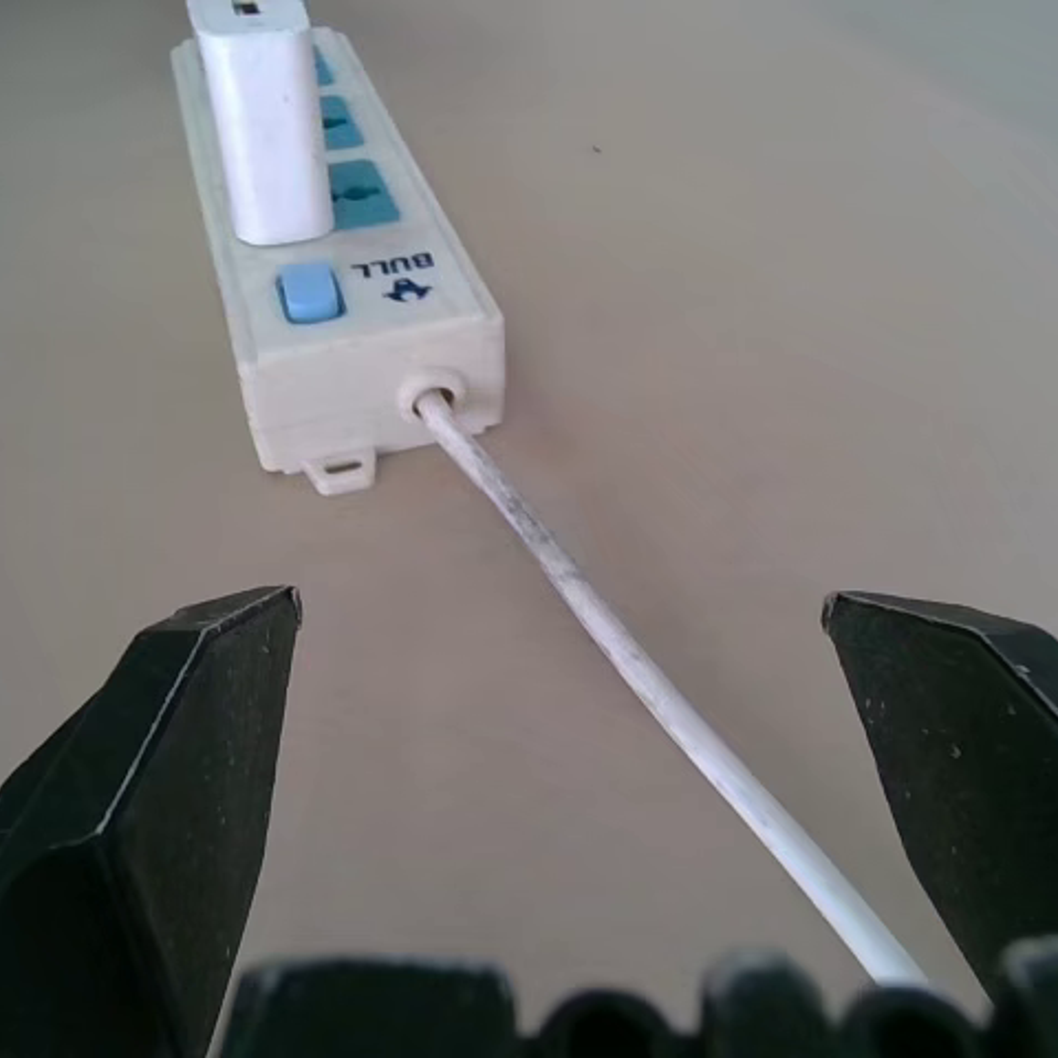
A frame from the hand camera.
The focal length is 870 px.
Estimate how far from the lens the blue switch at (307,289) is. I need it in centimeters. 19.3 centimeters.
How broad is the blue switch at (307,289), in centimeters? 1.4 centimeters.
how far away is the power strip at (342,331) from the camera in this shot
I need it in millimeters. 190 millimeters.
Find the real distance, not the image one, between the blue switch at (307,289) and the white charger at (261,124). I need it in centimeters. 3.6 centimeters.
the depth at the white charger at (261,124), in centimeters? 18.6 centimeters.
